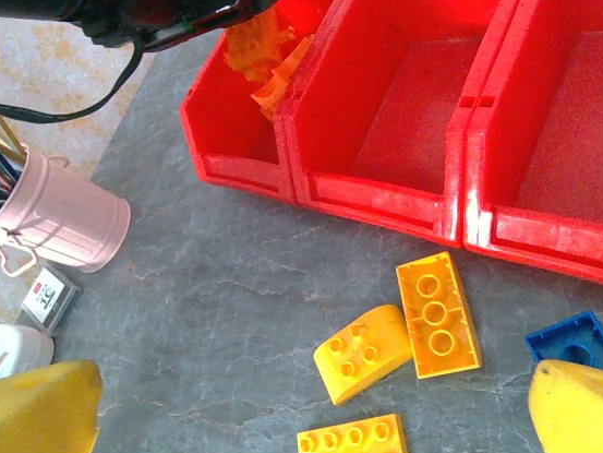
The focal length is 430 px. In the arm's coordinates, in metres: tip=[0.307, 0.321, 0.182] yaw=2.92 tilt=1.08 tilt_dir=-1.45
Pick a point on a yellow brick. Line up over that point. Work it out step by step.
Yellow brick: pixel (372, 345)
Going straight down, the gripper lands at: (488, 431)
Gap right in the image ≈ -0.051 m
Gap up in the image ≈ 0.046 m
Image right, in the arm's axes = (cos(yaw), sin(yaw)) = (cos(2.92), sin(2.92)) = (-0.976, 0.220)
Image up, in the arm's axes = (-sin(yaw), cos(yaw)) = (-0.220, -0.976)
Move = gap right * image right + gap up * image up = -0.051 * (-0.976, 0.220) + 0.046 * (-0.220, -0.976) = (0.040, -0.056) m
Target = tip + move = (0.307, 0.321) + (0.040, -0.056) = (0.347, 0.265) m
Length of the move = sqrt(0.040^2 + (-0.056)^2) = 0.069 m
Lined up to begin with (within 0.02 m)? 0.069 >= 0.02, so no
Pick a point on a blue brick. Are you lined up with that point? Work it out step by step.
Blue brick: pixel (578, 340)
Going straight down, the gripper lands at: (488, 431)
Gap right in the image ≈ 0.051 m
Gap up in the image ≈ 0.036 m
Image right, in the arm's axes = (cos(yaw), sin(yaw)) = (cos(2.92), sin(2.92)) = (-0.976, 0.220)
Image up, in the arm's axes = (-sin(yaw), cos(yaw)) = (-0.220, -0.976)
Move = gap right * image right + gap up * image up = 0.051 * (-0.976, 0.220) + 0.036 * (-0.220, -0.976) = (-0.058, -0.024) m
Target = tip + move = (0.307, 0.321) + (-0.058, -0.024) = (0.249, 0.297) m
Length of the move = sqrt((-0.058)^2 + (-0.024)^2) = 0.063 m
Lined up (within 0.02 m)? 0.063 >= 0.02, so no
